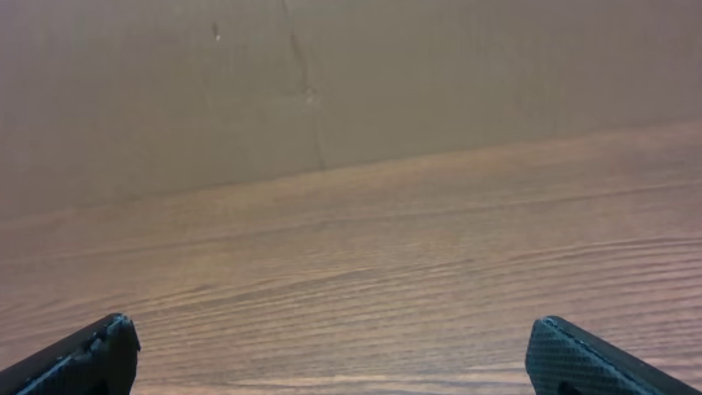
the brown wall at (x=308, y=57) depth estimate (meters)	0.562
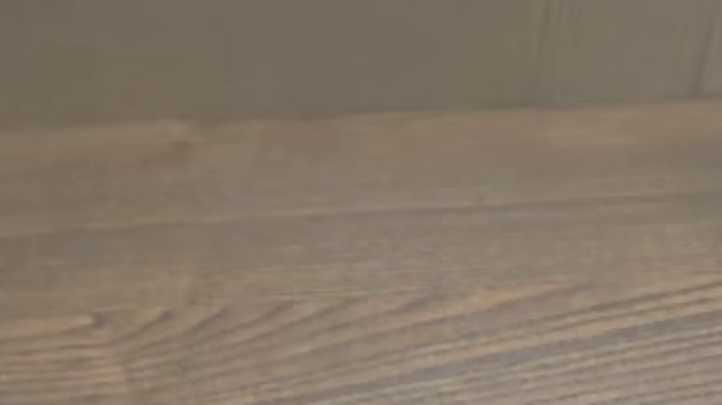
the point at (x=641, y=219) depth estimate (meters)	0.478
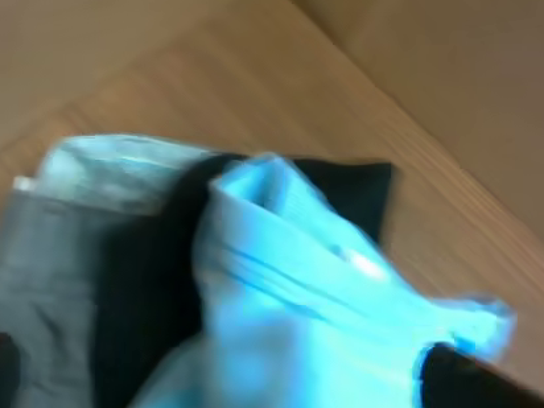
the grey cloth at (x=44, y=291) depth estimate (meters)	0.202
